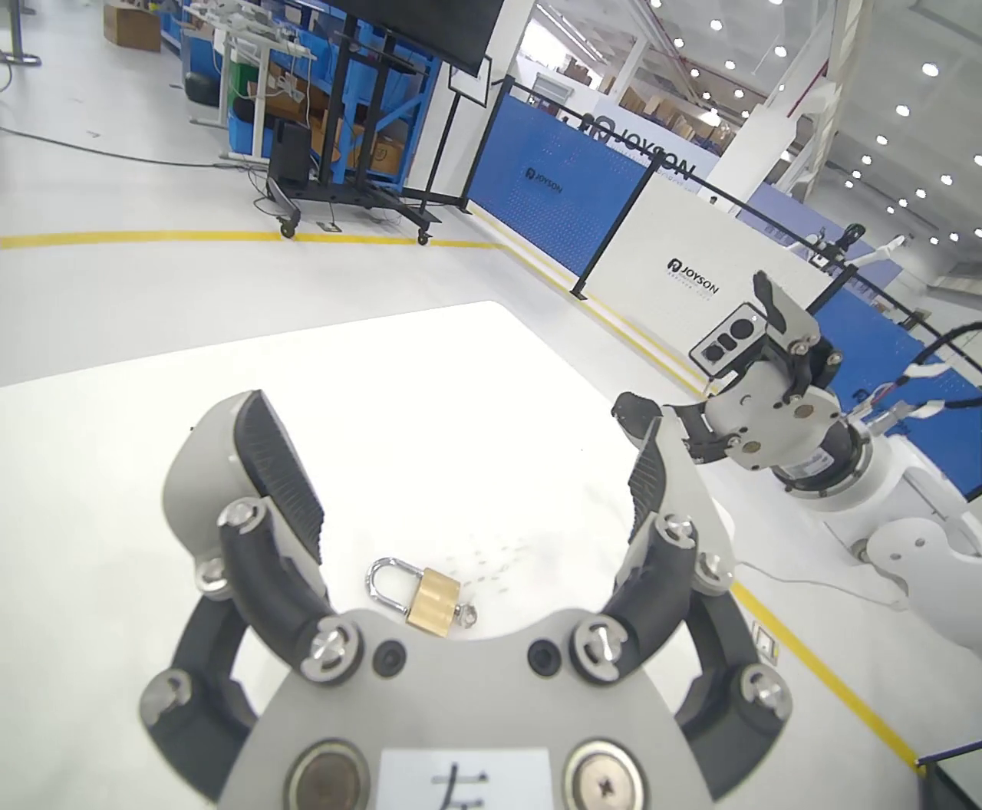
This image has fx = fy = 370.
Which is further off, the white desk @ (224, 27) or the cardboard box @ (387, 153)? the cardboard box
